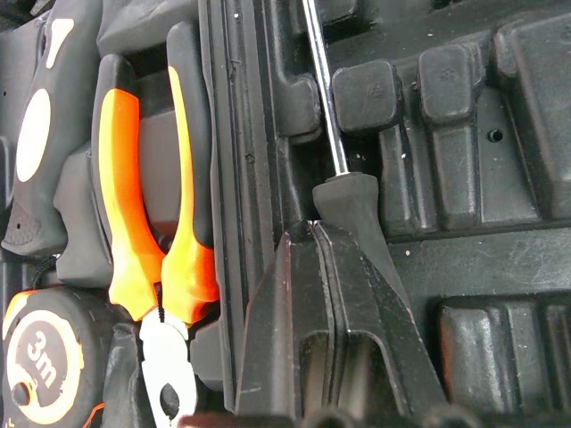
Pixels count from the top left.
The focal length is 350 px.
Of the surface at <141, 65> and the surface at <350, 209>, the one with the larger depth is the surface at <141, 65>.
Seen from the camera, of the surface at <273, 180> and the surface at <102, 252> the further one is the surface at <102, 252>.
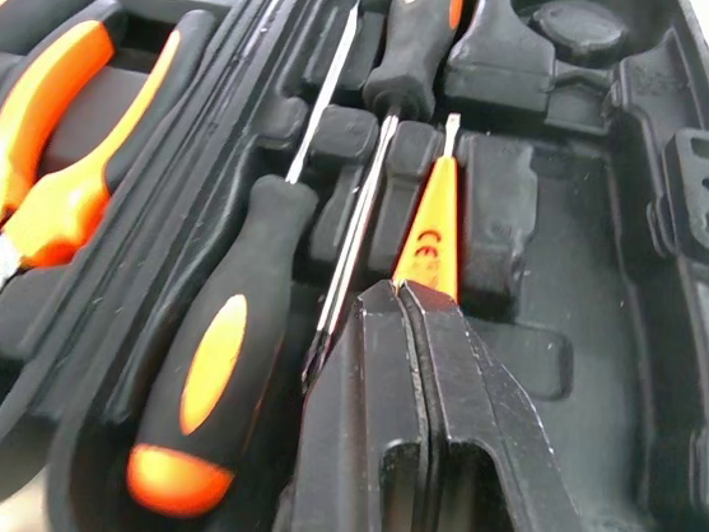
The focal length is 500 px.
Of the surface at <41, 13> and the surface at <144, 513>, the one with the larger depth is the surface at <41, 13>.
